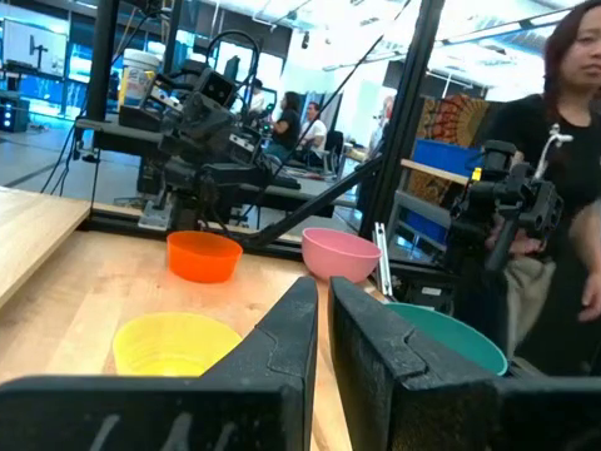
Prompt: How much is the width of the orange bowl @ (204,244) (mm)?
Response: 104 millimeters

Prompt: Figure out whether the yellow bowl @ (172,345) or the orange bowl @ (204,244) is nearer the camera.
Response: The yellow bowl

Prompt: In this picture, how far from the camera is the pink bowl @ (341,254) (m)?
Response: 0.656 meters

